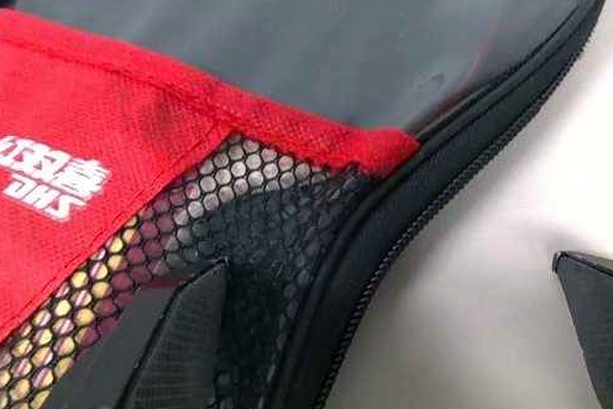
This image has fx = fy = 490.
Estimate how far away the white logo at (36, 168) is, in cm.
12.2
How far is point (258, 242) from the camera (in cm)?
9.9
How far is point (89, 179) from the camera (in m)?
0.116
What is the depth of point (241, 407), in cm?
9.0
